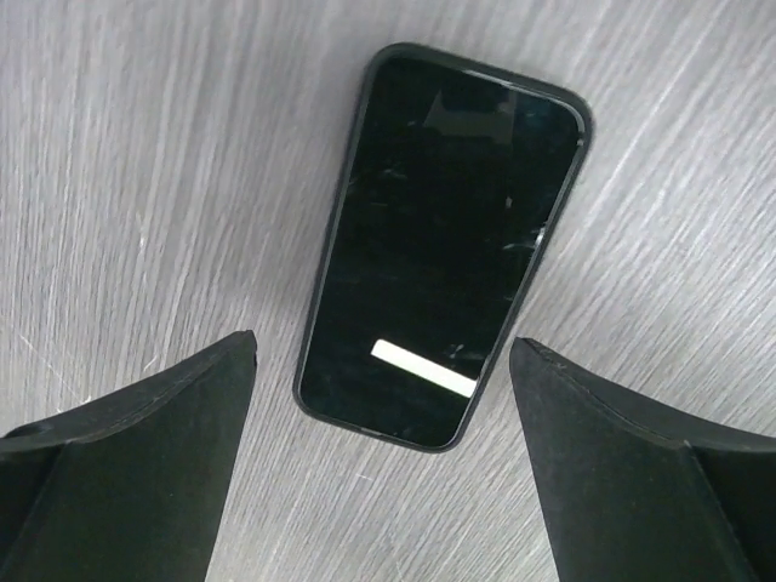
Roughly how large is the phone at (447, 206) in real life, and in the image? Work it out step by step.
Real size ≈ 15.2 cm
Edges: (378, 438), (490, 66)
Size in the image = √((490 − 378)² + (438 − 66)²) = 388 px
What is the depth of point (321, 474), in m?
0.236
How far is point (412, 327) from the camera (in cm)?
18.5
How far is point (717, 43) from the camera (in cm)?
14.4
